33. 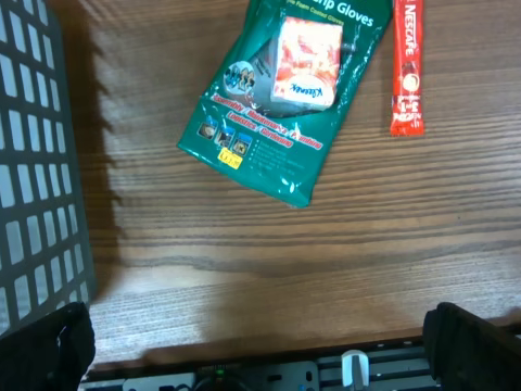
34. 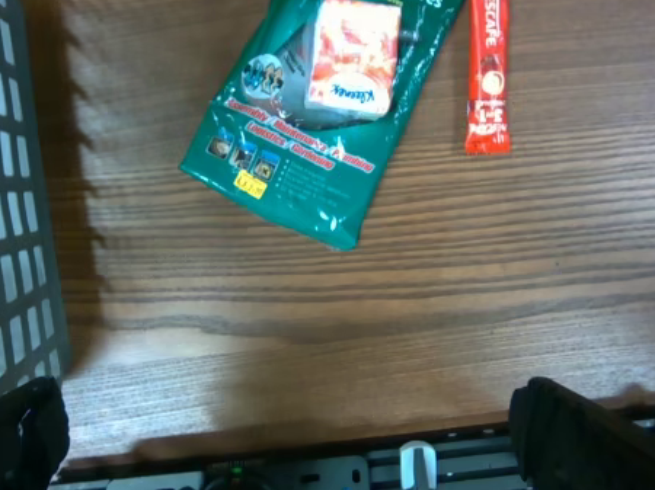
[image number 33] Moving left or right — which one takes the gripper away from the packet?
left
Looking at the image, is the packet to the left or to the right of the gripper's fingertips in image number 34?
right
